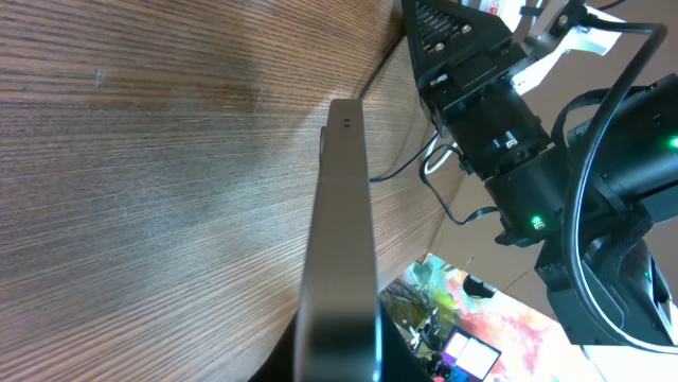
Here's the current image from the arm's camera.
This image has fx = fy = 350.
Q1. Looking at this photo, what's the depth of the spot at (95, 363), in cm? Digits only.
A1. 20.4

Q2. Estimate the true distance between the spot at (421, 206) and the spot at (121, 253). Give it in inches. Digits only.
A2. 21.9

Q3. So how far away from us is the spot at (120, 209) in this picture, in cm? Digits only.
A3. 17.1

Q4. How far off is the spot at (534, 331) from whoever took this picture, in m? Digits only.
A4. 2.259

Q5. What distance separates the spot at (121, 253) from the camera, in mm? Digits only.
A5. 183

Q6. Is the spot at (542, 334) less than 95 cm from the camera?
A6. No.

